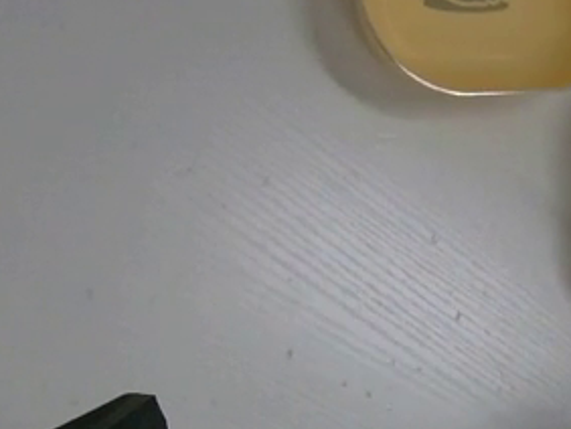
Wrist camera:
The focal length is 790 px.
Let me check the distance from the spot at pixel x=227, y=53 to the spot at pixel x=252, y=61. Give it in mm. 11
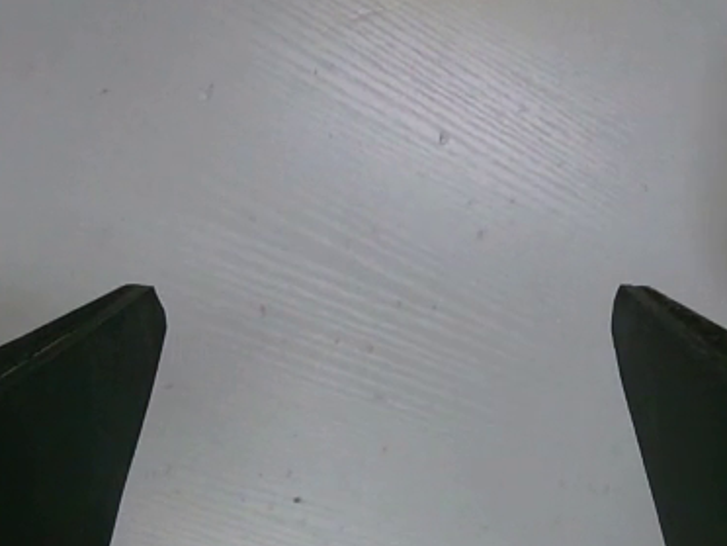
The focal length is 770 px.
Let me check the distance from the spot at pixel x=608, y=151 to the spot at pixel x=499, y=249. Give it in mm. 63
